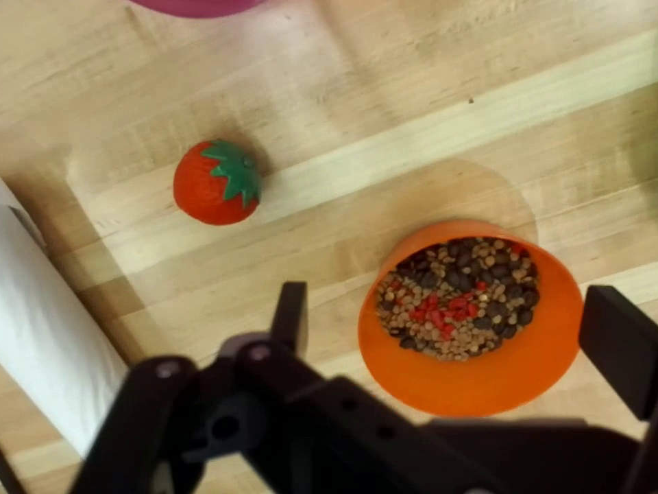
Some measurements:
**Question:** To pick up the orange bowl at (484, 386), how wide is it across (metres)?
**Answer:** 0.115 metres

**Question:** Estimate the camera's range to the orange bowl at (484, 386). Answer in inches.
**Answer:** 12.2 inches

